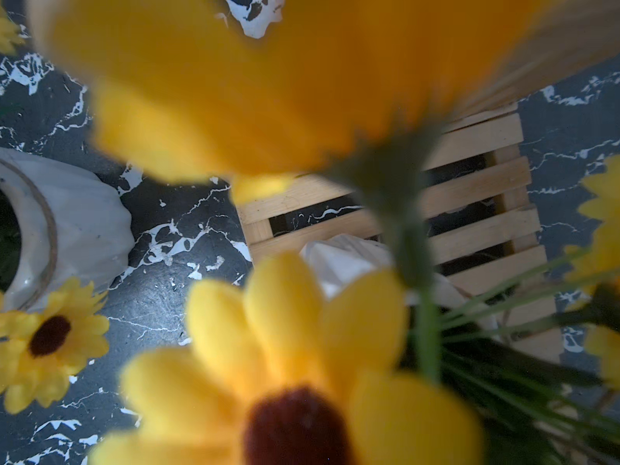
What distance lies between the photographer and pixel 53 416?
7.39 inches

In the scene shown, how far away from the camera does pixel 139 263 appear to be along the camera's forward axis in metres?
0.189

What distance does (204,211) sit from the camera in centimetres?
19.2

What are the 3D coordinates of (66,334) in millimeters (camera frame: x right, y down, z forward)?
(-85, 33, 85)

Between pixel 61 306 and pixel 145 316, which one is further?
pixel 145 316

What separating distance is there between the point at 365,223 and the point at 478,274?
0.093 meters

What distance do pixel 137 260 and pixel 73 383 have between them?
0.103 m

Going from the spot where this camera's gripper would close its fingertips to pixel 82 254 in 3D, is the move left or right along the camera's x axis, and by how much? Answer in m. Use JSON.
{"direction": "left", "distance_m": 0.120}

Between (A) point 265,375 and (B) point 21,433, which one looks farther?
(B) point 21,433

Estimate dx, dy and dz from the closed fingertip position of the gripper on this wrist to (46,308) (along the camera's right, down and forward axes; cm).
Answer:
(-7.7, -2.9, -1.8)

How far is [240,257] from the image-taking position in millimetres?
197

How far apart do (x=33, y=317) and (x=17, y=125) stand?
0.188 meters

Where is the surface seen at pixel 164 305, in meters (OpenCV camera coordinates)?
(-0.113, 0.052, 0.193)

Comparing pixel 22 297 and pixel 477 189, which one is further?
pixel 477 189

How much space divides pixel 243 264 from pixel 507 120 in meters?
0.215

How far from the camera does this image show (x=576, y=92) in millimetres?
222

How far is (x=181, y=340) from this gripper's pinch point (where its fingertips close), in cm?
14.1

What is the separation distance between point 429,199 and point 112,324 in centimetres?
25.2

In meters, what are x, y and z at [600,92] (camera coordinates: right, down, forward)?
(0.231, -0.105, 0.225)

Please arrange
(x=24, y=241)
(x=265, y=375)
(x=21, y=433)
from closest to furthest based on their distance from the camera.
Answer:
(x=265, y=375) → (x=24, y=241) → (x=21, y=433)

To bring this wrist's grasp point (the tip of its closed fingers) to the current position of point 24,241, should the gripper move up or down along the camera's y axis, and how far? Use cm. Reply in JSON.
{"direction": "up", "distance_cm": 4.8}

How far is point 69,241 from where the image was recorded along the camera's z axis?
0.416 ft

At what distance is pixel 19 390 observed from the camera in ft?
0.231

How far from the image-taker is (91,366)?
189mm

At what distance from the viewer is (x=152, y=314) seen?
0.630 feet

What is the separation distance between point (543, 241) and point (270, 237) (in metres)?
0.225

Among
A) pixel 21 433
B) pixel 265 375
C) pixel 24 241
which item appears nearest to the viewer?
pixel 265 375
